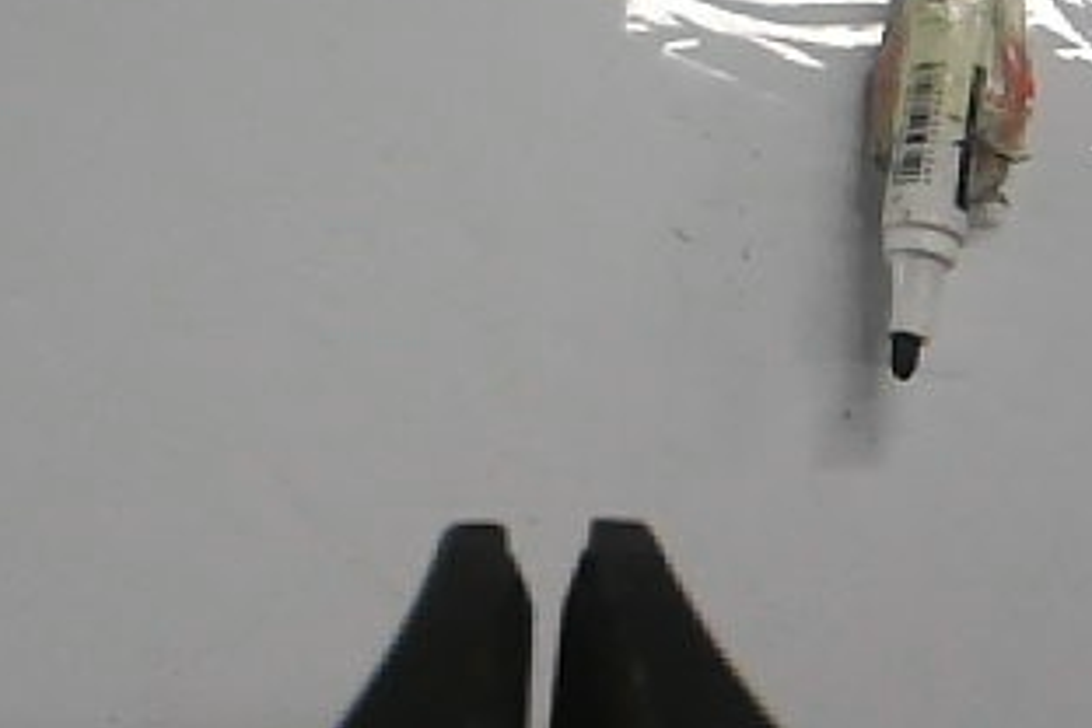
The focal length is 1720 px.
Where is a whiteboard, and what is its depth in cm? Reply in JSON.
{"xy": [141, 78], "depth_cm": 33.6}
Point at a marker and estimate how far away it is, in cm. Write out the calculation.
Pixel: (950, 68)
Edge pixels: (887, 39), (1024, 40)
Span in the image = √((1024 − 887)² + (40 − 39)²) = 137 px
Actual span ≈ 2.7 cm
Distance from the camera = focal length × actual span ÷ span in the image = 1720 × 2.7 ÷ 137 = 33.9 cm
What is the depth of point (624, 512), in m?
0.306
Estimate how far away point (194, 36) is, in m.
0.339
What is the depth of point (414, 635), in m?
0.093
